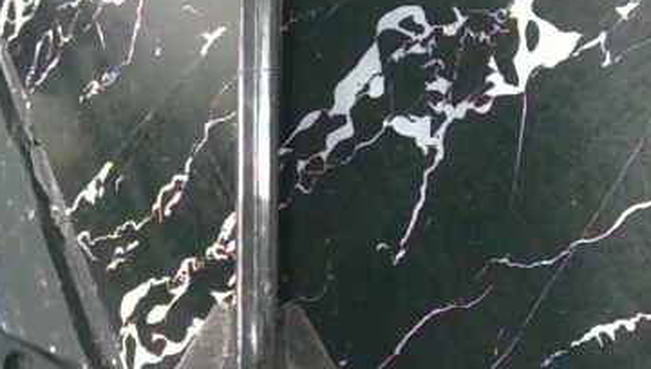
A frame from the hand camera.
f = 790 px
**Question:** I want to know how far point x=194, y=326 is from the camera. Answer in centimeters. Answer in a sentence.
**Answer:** The z-distance from the camera to point x=194, y=326 is 34.1 cm.

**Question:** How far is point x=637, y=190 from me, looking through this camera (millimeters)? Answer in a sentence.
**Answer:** Point x=637, y=190 has a depth from the camera of 232 mm.

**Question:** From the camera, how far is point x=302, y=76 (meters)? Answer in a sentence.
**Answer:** Point x=302, y=76 sits 0.312 m from the camera.

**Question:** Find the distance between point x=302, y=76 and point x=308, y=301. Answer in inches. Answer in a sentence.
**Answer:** The 3D distance between point x=302, y=76 and point x=308, y=301 comes to 3.5 in.

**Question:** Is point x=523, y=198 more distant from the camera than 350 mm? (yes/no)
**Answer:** no

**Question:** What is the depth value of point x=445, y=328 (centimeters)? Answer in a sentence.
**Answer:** Point x=445, y=328 lies at roughly 26.7 cm from the camera.

